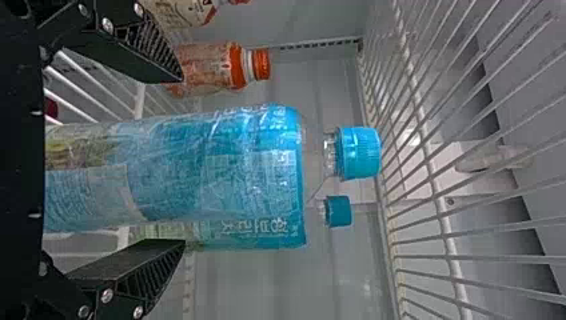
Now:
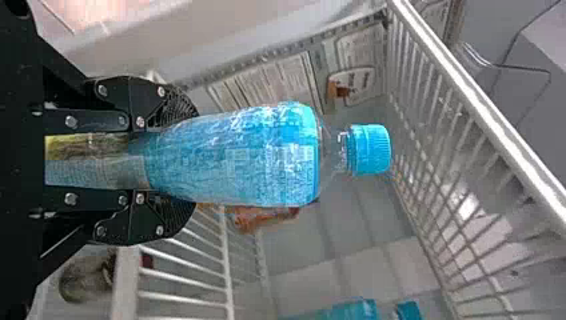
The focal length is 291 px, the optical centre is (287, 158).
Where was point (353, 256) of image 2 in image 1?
hidden
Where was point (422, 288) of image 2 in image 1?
[360, 200]
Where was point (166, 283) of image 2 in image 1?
hidden
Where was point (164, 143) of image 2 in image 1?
moved
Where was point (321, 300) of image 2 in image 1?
hidden
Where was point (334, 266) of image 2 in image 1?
hidden
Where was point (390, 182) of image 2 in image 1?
[357, 89]
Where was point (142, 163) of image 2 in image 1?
moved
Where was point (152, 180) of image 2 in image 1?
moved
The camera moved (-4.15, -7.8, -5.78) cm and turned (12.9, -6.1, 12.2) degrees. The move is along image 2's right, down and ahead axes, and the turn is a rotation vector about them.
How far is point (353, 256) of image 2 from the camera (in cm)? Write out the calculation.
Match in image 1: hidden, so can't triangulate
Depth by eye ≈ 50.1 cm
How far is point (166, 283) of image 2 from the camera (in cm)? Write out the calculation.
Match in image 1: hidden, so can't triangulate
Depth by eye ≈ 55.6 cm
